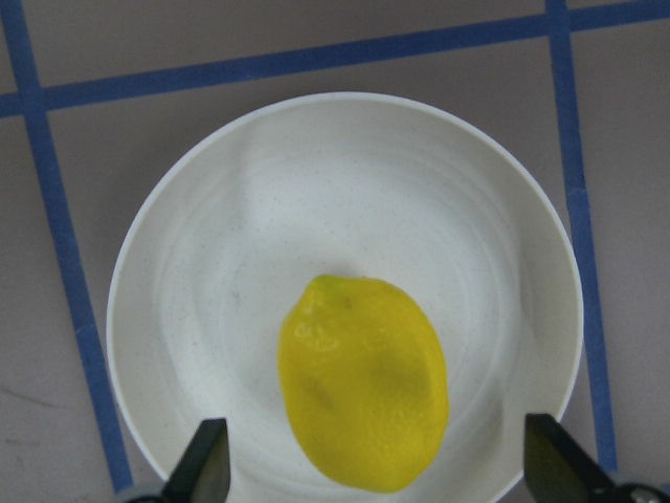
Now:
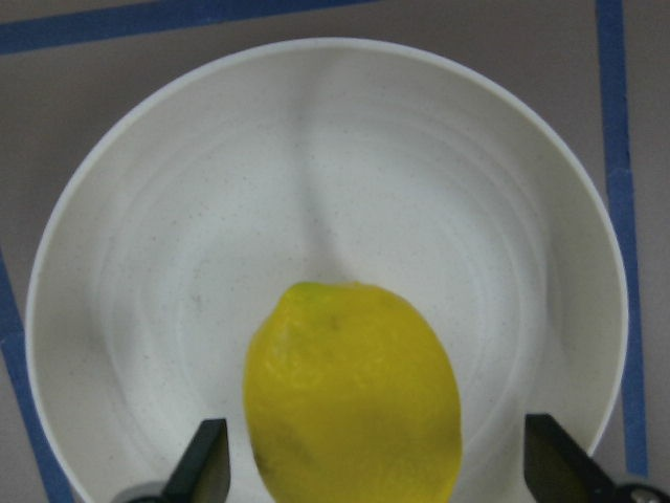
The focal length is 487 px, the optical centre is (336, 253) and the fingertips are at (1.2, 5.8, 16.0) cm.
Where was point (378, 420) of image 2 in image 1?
[381, 373]
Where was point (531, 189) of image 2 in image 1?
[503, 205]
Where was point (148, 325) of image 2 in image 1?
[196, 317]
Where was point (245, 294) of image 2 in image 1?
[275, 291]
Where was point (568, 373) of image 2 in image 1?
[539, 355]
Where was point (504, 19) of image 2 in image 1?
[477, 74]
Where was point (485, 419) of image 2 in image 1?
[472, 397]
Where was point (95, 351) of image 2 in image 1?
[155, 337]
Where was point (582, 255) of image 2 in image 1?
[545, 257]
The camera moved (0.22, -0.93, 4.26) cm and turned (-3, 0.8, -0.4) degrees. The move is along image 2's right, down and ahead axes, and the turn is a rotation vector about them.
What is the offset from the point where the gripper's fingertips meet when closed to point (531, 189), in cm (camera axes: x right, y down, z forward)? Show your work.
In image 1: (503, 205)
Lens distortion: small
With the camera's turn undone = (503, 205) rotated by (3, -0.8, 0.4) degrees = (497, 181)
Parallax in x = 497 - 531 = -34 px
Pixels from centre = 497 - 336 = 161 px
Depth = (focal length * move right - pixels from centre * move ahead) / parallax = (487 * 0.22 - 161 * 4.26) / (-34) = (107.14 - 685.86) / (-34) = -578.72 / (-34) = 17.0 cm
Right of the camera = (x - centre x) * depth / focal length = (531 - 336) * 17.0 / 487 = 6.8 cm
Down from the camera = (y - centre y) * depth / focal length = (189 - 253) * 17.0 / 487 = -2.2 cm
From the fingertips = (right, down, depth) - fingertips = (6.8, -2.2, 17.0) - (1.2, 5.8, 16.0) = (5.6, -8.0, 1.0) cm
Would the fingertips close on that exact spot? no
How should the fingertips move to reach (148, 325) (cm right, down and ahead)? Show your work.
In image 1: (196, 317)
Lens distortion: small
With the camera's turn undone = (196, 317) rotated by (3, -0.8, 0.4) degrees = (189, 290)
Parallax in x = 189 - 148 = 41 px
Pixels from centre = 189 - 336 = -147 px
Depth = (focal length * move right - pixels from centre * move ahead) / parallax = (487 * 0.22 - (-147) * 4.26) / 41 = (107.14 - (-626.22)) / 41 = 733.36 / 41 = 17.9 cm
Right of the camera = (x - centre x) * depth / focal length = (148 - 336) * 17.9 / 487 = -6.9 cm
Down from the camera = (y - centre y) * depth / focal length = (325 - 253) * 17.9 / 487 = 2.6 cm
From the fingertips = (right, down, depth) - fingertips = (-6.9, 2.6, 17.9) - (1.2, 5.8, 16.0) = (-8.1, -3.2, 1.9) cm
Would the fingertips close on that exact spot? no
